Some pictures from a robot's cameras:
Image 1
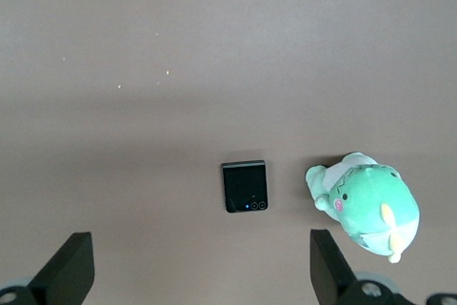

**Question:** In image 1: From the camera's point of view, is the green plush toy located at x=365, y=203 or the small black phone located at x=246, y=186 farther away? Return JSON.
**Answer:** {"estimate": "small black phone"}

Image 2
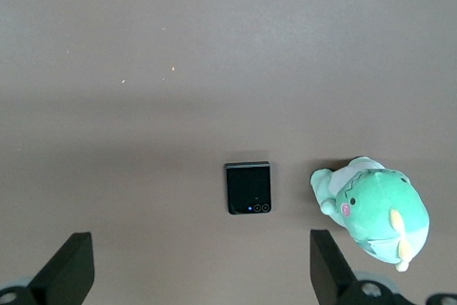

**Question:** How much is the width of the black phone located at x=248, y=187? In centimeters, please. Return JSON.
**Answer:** {"estimate_cm": 7.0}

